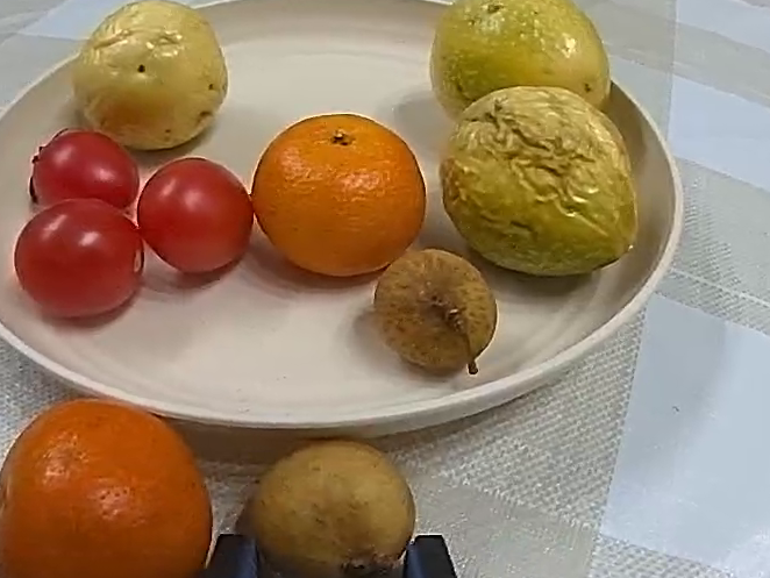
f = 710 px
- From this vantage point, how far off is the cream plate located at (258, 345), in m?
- 0.200 m.
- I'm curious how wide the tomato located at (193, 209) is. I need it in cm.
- 3.5 cm.
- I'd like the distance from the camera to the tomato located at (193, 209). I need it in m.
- 0.195 m.
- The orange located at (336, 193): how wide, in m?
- 0.050 m.
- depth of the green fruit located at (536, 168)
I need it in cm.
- 17.8 cm.
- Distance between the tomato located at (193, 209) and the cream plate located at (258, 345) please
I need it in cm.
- 4.3 cm.
